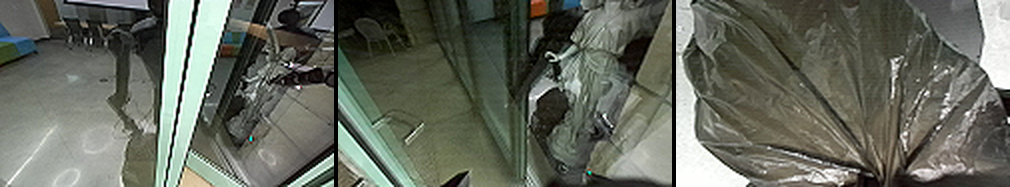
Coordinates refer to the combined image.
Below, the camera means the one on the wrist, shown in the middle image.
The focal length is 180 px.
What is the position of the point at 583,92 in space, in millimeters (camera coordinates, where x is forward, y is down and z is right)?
(1195, -7, 527)

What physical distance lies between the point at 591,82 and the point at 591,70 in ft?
0.24

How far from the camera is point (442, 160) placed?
1.83 metres

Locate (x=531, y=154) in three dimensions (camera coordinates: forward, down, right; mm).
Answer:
(1992, 675, 304)

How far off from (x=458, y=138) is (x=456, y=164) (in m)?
0.30

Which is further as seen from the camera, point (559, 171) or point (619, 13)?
point (559, 171)

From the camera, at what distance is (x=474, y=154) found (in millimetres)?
2080

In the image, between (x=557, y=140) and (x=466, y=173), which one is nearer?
(x=466, y=173)

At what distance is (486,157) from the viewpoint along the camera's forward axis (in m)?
2.10

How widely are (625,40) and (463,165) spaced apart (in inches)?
74.95

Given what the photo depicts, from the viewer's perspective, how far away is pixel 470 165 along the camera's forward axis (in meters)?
2.04

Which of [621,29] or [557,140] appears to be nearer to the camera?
[621,29]

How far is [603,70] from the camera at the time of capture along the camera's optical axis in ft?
3.46

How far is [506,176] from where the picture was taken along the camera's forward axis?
79.67 inches

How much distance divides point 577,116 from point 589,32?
1.909 ft

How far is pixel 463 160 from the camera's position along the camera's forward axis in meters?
2.05

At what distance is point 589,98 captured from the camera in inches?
45.87

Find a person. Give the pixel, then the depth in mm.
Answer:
[599, 74], 1066 mm
